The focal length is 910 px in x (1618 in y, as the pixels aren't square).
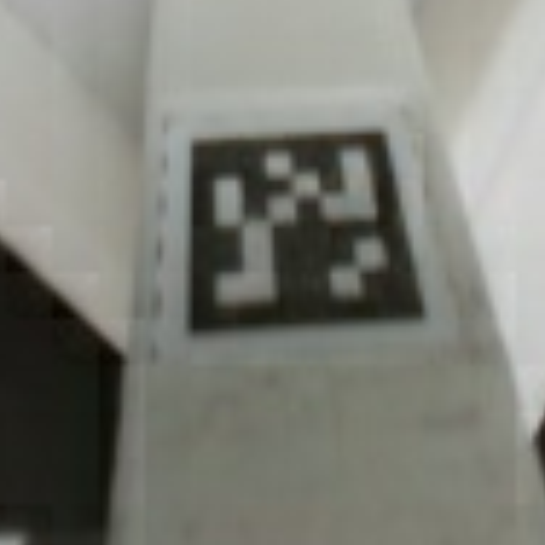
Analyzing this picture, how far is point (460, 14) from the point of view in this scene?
0.428 feet

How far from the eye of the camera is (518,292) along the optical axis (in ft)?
0.43

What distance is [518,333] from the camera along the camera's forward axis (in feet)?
0.43

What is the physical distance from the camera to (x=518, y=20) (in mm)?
121

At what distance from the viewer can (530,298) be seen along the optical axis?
0.13 meters

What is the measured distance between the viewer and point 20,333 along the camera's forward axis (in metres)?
0.16

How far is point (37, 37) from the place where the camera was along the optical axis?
141 mm

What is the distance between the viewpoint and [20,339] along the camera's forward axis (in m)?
0.16

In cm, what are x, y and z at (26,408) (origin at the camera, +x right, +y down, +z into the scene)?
(-4.3, 1.3, 16.0)

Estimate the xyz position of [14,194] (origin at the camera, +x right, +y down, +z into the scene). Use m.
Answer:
(-0.035, -0.006, 0.124)

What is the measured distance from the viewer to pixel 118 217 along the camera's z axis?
134 millimetres

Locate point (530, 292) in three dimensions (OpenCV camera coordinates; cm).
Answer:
(3.6, 0.1, 13.1)
